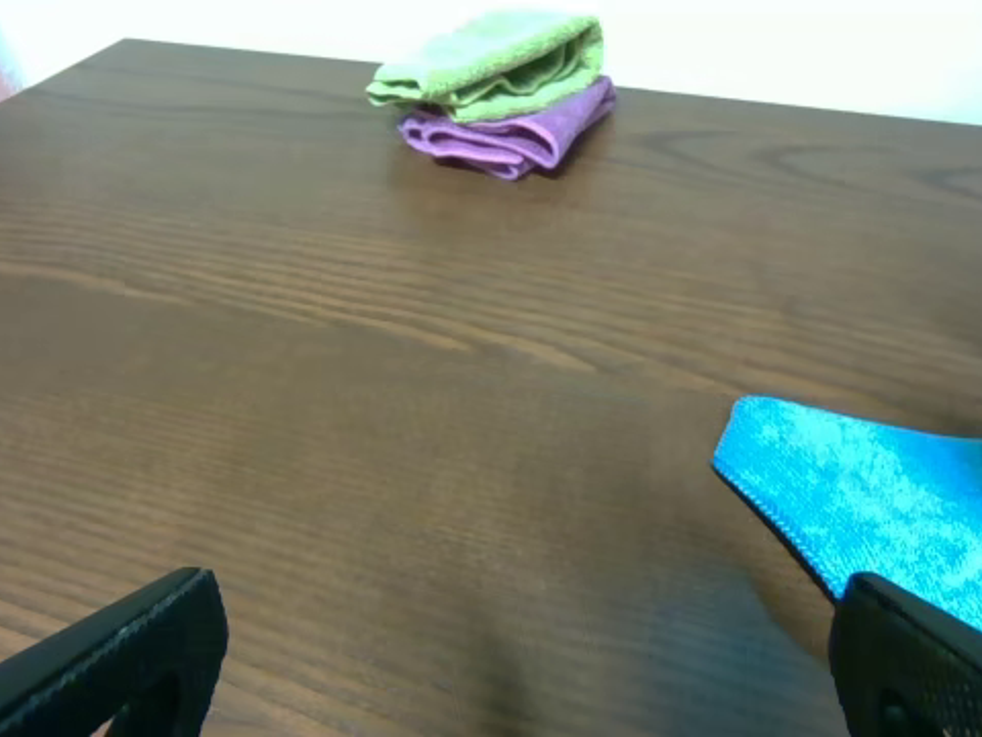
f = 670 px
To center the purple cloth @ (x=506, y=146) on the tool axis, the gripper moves 1.1 cm to the left and 1.2 cm up.
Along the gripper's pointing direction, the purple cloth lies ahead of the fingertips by 38.8 cm.
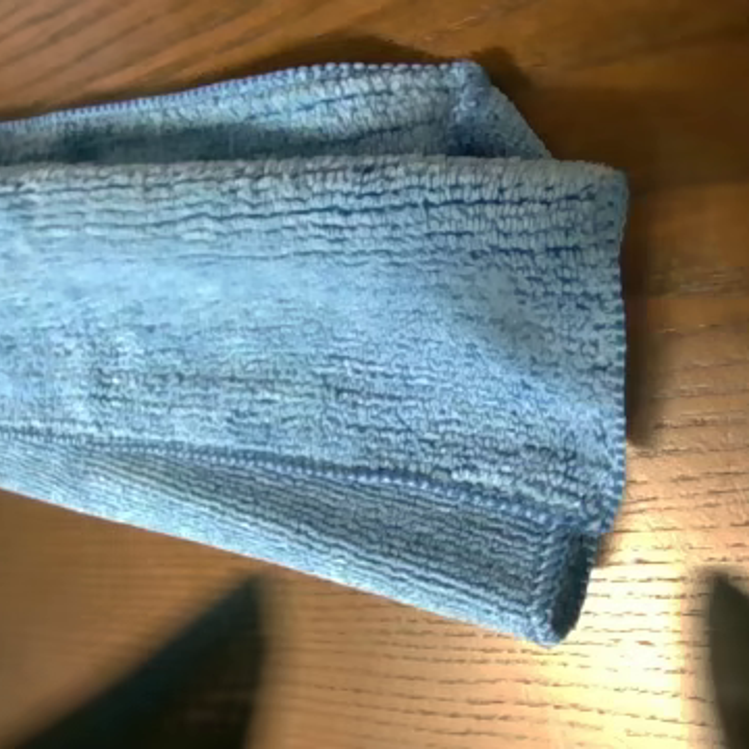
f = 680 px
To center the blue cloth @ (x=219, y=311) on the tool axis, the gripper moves 6.2 cm to the left and 1.7 cm up.
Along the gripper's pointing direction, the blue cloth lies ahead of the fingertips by 8.1 cm.
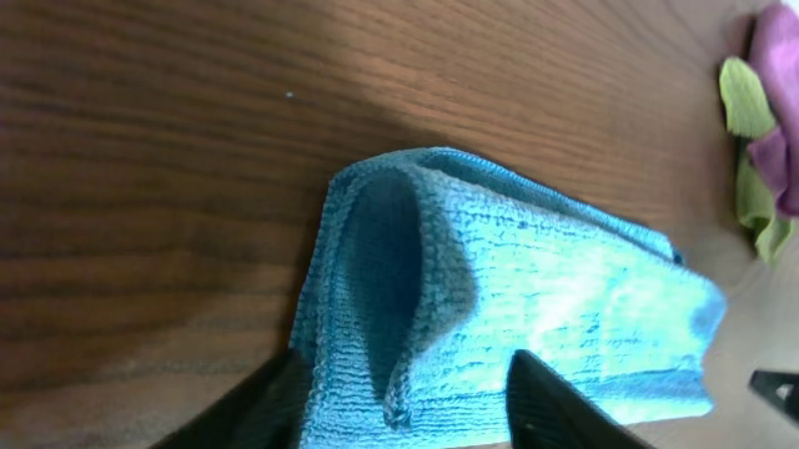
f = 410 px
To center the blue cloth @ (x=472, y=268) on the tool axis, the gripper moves 2.1 cm to the right and 0.8 cm up.
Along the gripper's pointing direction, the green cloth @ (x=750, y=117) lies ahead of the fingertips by 30.9 cm.
